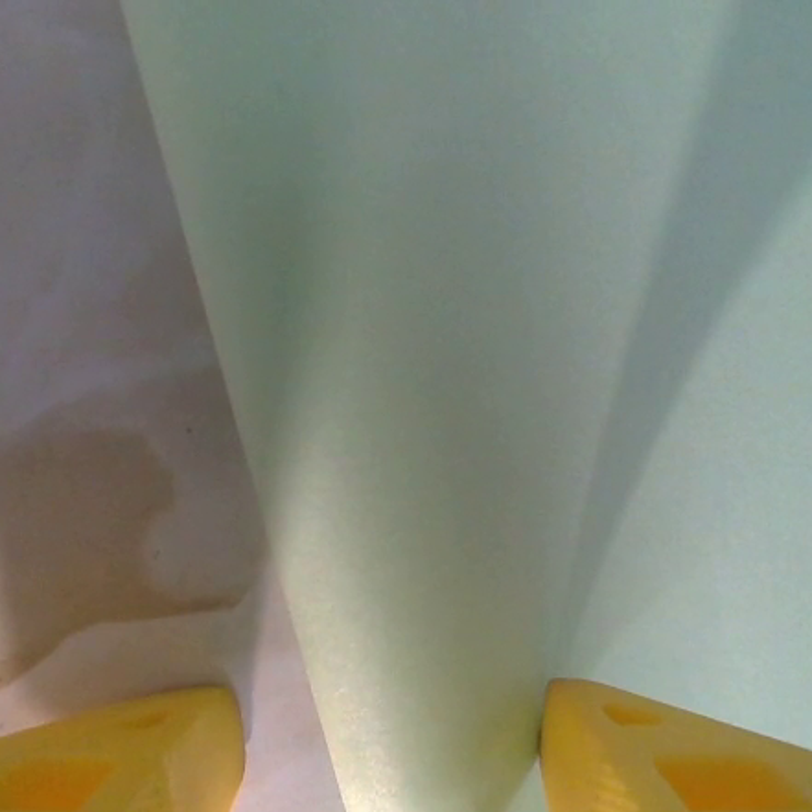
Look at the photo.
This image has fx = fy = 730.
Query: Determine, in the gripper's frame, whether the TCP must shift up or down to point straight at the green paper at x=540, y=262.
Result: You'd move up.
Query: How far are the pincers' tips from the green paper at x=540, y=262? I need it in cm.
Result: 5.9 centimeters from the fingertips.
